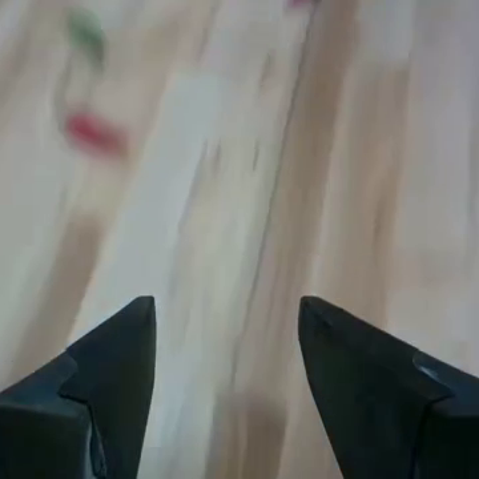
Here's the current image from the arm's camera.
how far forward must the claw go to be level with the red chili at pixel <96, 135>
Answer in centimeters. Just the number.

22.6

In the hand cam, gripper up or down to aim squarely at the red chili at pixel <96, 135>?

up

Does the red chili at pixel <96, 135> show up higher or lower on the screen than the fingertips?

higher

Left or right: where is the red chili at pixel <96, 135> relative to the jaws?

left

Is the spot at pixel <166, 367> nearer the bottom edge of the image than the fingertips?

yes

